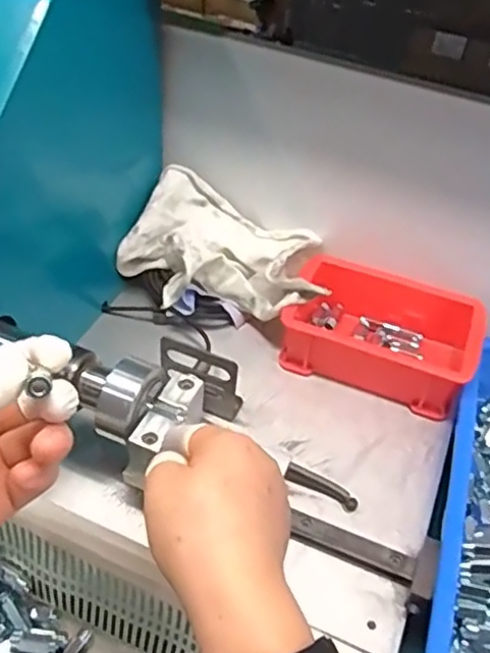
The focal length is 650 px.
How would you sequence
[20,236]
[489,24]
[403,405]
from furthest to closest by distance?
[489,24]
[20,236]
[403,405]

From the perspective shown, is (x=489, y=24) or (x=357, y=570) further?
(x=489, y=24)

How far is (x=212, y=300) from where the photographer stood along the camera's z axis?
21.69 inches

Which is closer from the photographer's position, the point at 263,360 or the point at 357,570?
the point at 357,570

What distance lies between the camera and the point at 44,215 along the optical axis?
56.6 centimetres

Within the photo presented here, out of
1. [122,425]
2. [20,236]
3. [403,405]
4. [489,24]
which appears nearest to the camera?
[122,425]

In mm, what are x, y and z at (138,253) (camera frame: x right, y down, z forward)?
(-91, -62, 553)

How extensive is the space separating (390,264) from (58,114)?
0.298m

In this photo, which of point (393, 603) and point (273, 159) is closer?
point (393, 603)

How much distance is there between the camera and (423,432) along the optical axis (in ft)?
1.623

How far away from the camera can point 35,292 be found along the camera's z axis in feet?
1.907

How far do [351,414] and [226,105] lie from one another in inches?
10.45

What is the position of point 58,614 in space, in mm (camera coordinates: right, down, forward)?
(-113, 175, 388)

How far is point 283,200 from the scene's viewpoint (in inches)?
22.27

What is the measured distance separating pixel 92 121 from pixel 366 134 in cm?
21.9

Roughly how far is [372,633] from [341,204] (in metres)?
0.334

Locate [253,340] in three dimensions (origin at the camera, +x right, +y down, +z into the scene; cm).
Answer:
(0.7, 1.2, 55.5)

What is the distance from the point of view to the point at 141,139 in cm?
55.6

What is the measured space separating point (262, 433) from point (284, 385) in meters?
0.052

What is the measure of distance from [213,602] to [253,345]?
30.8 cm

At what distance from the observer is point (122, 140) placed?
0.552 metres

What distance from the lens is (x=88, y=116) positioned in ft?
1.721

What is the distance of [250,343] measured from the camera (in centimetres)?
55.3
